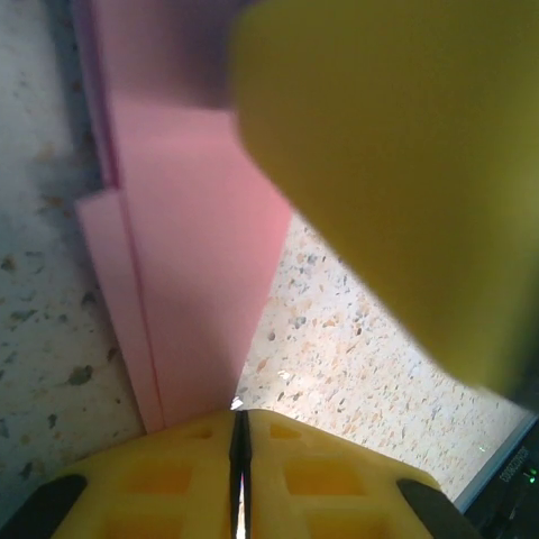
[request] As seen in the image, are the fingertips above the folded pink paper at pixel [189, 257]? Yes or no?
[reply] no
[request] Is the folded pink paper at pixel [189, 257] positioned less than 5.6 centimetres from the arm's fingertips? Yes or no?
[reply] yes
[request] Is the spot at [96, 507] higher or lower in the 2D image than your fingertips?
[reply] lower
